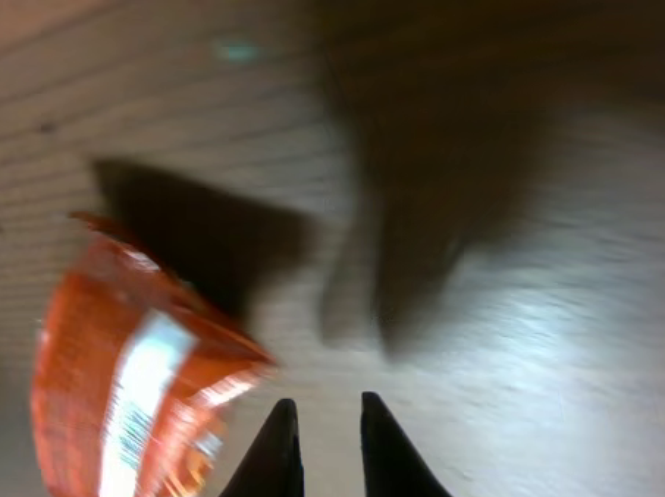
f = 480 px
Is the orange packet within a radius of 2.4 centimeters around the gripper fingertips?
A: No B: Yes
A
